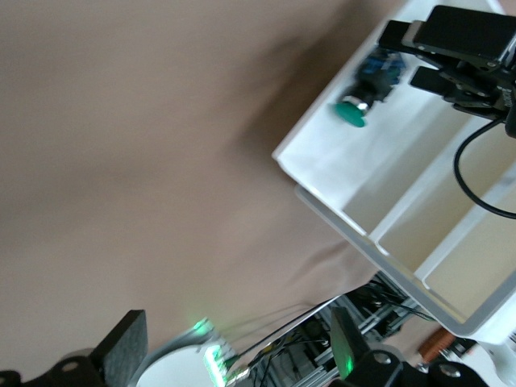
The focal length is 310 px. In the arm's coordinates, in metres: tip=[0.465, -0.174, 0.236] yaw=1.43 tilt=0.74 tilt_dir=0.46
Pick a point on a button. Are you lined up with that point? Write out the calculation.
Button: at (367, 85)
Where the gripper would land if it went straight down: (145, 132)
Error right in the image ≈ 0.227 m
Error up in the image ≈ 0.033 m
Image right, in the arm's axes = (cos(yaw), sin(yaw)) = (cos(1.43), sin(1.43)) = (0.140, 0.990)
Image up, in the arm's axes = (-sin(yaw), cos(yaw)) = (-0.990, 0.140)
Move = error right * image right + error up * image up = 0.227 * (0.140, 0.990) + 0.033 * (-0.990, 0.140) = (-0.001, 0.229) m
Goal = tip + move = (0.465, -0.174) + (-0.001, 0.229) = (0.464, 0.055) m
Length of the move = sqrt((-0.001)^2 + 0.229^2) = 0.229 m
Lined up (within 0.02 m)? 0.229 >= 0.02, so no
